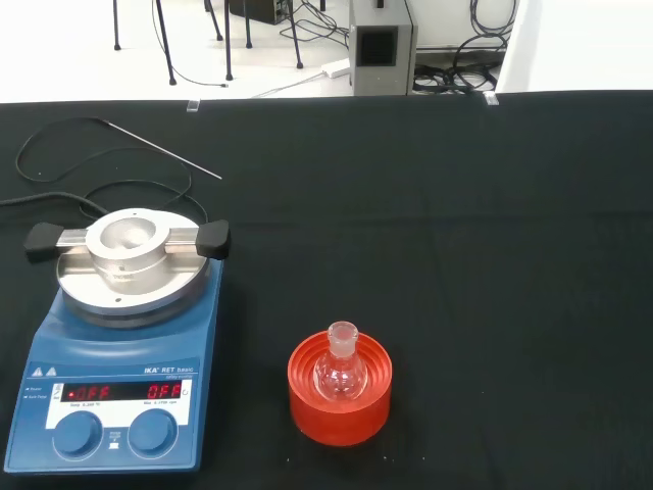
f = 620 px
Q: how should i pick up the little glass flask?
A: gently, by its neck
Q: The surface at (112, 128) and the flask at pixel (340, 370): distance?
A: 24.4 inches
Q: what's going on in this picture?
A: a blue hotplate stirrer with a metal block on top sits on a black surface, next to a small glass flask in a red-orange holder.
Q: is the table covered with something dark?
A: yes, there's a black cover over the table.
